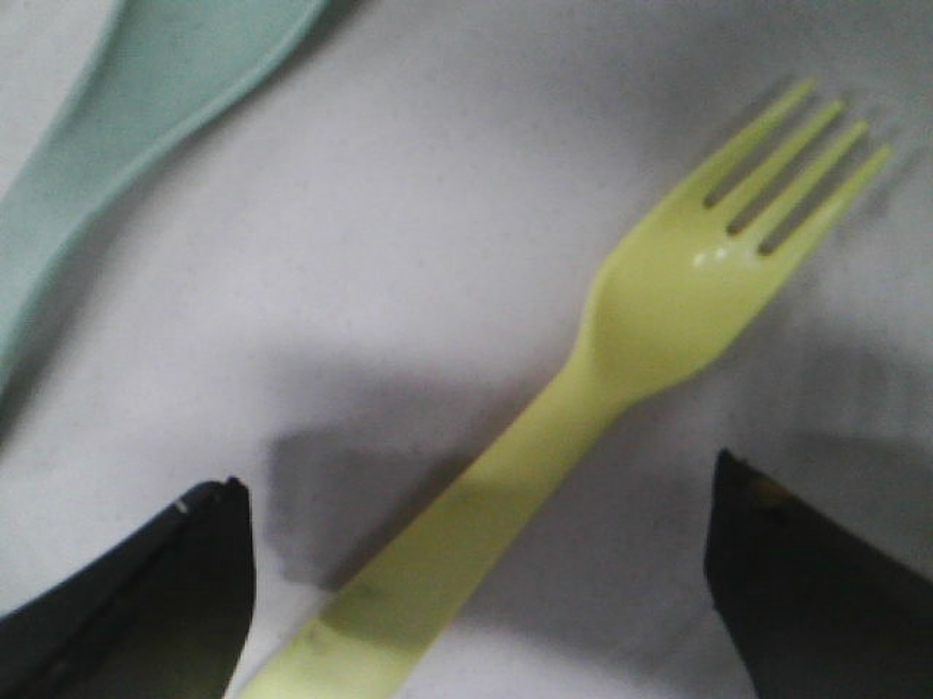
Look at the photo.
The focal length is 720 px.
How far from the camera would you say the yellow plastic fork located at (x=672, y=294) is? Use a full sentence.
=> From the lens, the yellow plastic fork located at (x=672, y=294) is about 0.126 meters away.
